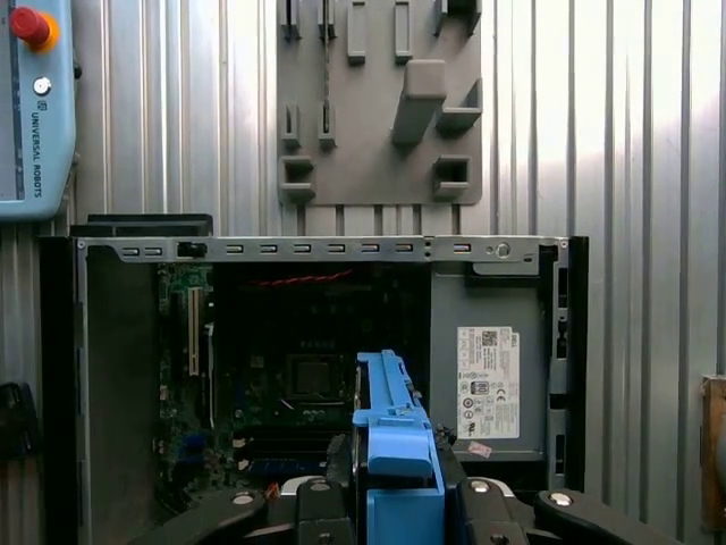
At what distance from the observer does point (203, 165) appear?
457 millimetres

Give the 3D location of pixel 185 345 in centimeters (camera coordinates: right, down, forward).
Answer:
(-17.5, 6.7, 44.1)

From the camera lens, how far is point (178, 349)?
444 millimetres

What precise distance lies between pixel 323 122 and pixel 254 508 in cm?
39.0

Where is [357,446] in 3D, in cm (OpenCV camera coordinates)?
(-0.2, 5.2, 13.8)

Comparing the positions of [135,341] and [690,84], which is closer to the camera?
[135,341]

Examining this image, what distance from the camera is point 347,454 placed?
0.14 metres

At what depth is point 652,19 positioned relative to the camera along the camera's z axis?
45.2 cm

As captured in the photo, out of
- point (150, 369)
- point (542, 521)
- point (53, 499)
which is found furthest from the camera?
point (150, 369)

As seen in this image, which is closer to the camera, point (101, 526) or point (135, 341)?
point (101, 526)

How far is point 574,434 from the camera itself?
29.6 cm

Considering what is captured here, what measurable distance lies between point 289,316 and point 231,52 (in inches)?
10.81

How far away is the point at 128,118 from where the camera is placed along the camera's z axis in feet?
1.50

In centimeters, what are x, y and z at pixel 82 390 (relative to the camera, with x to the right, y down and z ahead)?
(-18.8, 7.5, 29.8)

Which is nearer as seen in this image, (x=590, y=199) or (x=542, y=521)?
(x=542, y=521)

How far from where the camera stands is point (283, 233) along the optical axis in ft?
1.50

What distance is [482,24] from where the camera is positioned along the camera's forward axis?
0.45 meters

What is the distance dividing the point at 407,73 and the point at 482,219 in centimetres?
18.9

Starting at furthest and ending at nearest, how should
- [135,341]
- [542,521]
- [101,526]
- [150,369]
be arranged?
[150,369] > [135,341] > [101,526] > [542,521]

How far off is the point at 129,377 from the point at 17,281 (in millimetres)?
196

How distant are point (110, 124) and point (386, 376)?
42.0cm

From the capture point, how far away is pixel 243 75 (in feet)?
1.49

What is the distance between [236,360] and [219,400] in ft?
0.18
